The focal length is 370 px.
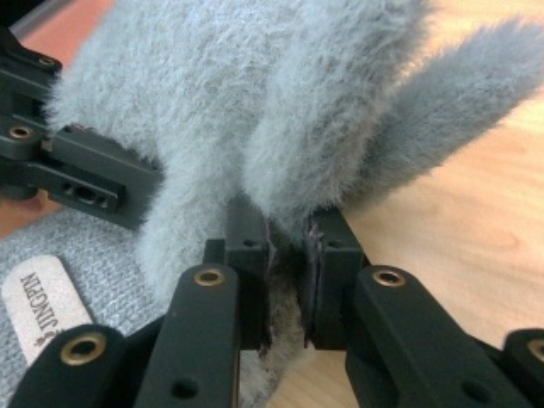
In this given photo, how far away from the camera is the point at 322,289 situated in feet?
0.259

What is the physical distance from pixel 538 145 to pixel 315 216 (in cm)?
21.7

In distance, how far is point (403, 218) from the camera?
23.1 cm

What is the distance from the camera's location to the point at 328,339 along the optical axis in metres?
0.083

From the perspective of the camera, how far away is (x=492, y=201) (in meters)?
0.225

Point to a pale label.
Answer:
(43, 308)

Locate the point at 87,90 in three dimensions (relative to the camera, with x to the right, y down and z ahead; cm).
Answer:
(-6.2, -3.8, 12.0)

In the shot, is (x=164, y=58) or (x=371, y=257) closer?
(x=164, y=58)

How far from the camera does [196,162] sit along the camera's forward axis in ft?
0.301

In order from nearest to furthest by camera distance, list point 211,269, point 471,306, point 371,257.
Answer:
point 211,269
point 471,306
point 371,257

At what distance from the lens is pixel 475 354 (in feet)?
0.172

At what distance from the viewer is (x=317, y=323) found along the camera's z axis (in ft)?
0.269

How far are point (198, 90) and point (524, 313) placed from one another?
7.48 inches

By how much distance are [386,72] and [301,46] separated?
0.062 feet

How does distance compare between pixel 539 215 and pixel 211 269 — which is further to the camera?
pixel 539 215

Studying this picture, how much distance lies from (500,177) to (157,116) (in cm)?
21.2

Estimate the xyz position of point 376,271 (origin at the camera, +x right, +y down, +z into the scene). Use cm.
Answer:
(2.0, 1.3, 7.4)

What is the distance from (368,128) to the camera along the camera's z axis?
0.280 feet
